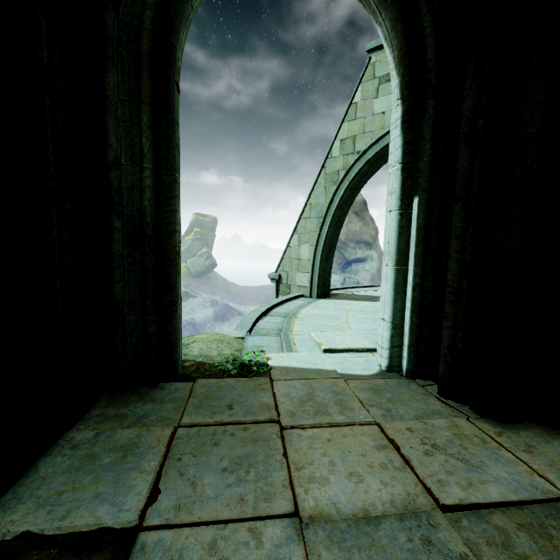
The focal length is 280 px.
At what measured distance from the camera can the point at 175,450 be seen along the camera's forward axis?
6.33 feet

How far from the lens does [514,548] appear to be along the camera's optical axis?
1.36m

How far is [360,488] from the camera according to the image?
1.68 m

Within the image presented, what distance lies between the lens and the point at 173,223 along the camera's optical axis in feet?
9.40

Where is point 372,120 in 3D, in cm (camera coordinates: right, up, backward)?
(233, 403, -707)

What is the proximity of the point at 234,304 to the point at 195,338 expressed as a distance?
6475cm

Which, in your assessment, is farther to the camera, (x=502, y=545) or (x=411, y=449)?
(x=411, y=449)

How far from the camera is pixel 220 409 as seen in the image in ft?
7.84

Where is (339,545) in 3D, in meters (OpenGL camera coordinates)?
(0.27, -1.24, -1.30)

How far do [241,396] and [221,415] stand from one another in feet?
1.06

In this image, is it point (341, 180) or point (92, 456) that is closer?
point (92, 456)

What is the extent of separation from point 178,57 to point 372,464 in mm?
3934

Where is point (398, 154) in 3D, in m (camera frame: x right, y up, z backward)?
(1.32, 1.40, -3.11)

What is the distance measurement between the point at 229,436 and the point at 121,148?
2599mm

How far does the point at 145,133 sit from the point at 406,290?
10.3 ft

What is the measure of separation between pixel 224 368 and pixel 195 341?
1.28m

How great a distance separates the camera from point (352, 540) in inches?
52.3

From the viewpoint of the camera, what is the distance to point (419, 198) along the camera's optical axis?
297cm

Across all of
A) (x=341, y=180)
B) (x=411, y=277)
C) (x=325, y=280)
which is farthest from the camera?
(x=325, y=280)

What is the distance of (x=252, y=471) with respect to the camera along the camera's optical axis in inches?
69.4

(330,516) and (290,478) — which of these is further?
(290,478)

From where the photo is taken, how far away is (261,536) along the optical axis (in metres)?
1.32

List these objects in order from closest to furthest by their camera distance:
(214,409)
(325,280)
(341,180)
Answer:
(214,409) < (341,180) < (325,280)
